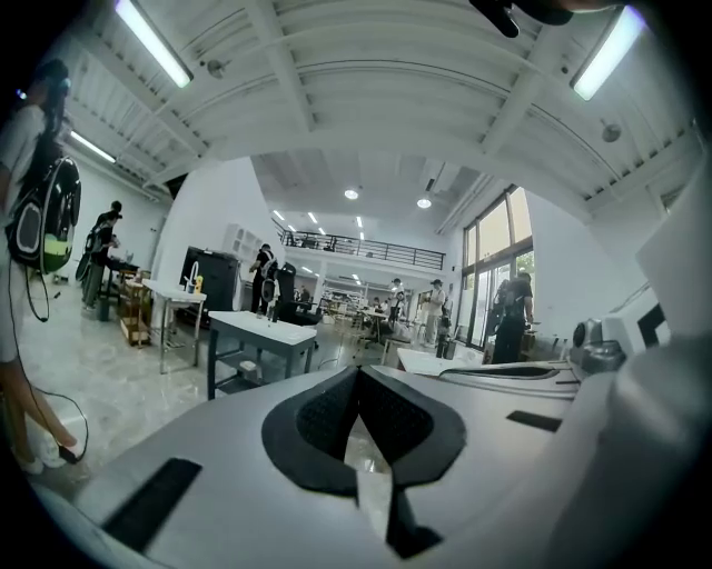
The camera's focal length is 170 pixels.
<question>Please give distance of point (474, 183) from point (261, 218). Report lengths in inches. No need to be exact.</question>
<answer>Approximately 240 inches.</answer>
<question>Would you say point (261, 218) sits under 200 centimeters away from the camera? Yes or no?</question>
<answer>no</answer>
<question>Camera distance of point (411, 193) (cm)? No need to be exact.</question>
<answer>Roughly 622 centimeters from the viewpoint.</answer>
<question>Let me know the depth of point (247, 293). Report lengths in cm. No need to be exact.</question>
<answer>It's 360 centimeters away.</answer>
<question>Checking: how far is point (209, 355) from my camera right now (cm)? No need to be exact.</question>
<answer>93 centimeters or so.</answer>
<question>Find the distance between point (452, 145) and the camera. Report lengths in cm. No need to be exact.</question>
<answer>It's roughly 124 centimeters from the lens.</answer>
